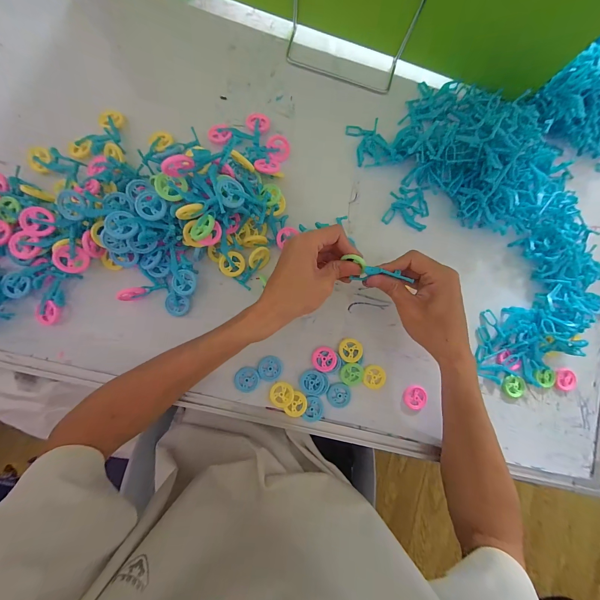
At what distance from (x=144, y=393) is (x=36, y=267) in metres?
0.203

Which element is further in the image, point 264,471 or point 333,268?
point 264,471

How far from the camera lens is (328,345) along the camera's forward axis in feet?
1.079

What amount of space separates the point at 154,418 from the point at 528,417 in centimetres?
46.7

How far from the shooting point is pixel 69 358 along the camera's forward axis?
305 mm

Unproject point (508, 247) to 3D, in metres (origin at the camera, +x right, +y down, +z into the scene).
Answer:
(0.292, -0.073, 0.363)

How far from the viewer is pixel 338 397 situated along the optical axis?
325 mm

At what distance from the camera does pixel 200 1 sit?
0.345m

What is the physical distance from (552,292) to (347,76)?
15.93 inches

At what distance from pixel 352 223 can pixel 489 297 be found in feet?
0.711

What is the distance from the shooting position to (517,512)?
0.276m

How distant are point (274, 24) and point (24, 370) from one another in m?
0.546

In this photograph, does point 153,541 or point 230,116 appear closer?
point 153,541

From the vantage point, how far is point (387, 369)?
33.4cm

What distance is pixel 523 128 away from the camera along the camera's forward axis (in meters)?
0.310

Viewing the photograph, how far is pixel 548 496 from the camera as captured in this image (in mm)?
882

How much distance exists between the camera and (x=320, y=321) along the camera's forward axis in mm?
333

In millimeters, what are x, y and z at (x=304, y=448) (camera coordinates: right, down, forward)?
(6, 214, 372)

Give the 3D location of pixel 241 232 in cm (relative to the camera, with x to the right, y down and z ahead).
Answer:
(-7.2, -8.3, 32.0)

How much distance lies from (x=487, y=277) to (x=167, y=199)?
0.414 m

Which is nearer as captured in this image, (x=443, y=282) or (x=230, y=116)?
(x=443, y=282)
